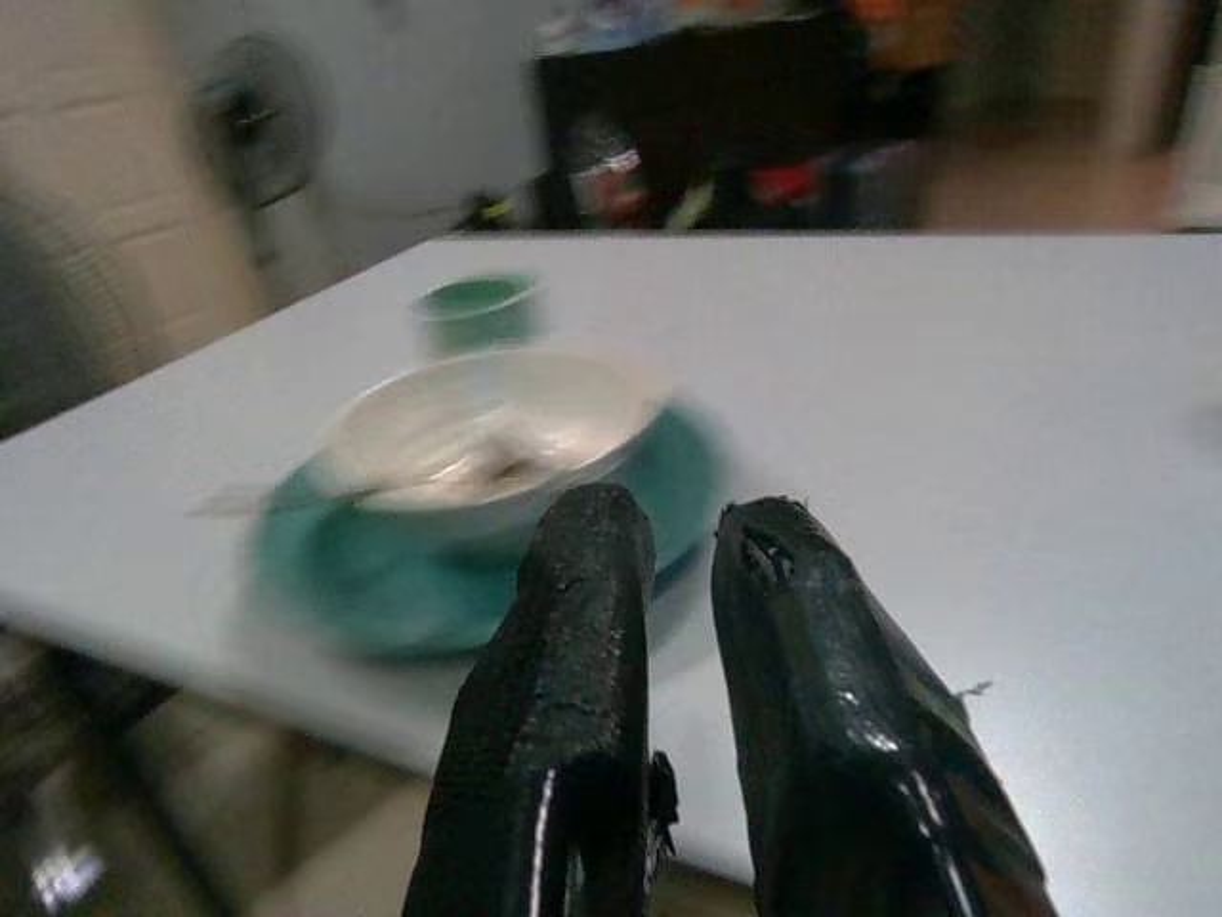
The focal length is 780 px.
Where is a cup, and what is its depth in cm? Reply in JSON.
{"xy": [472, 314], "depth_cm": 47.4}
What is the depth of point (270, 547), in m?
0.376
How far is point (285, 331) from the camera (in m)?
0.782
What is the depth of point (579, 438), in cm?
39.5
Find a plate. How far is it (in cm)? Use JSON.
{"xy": [354, 577], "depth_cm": 37.1}
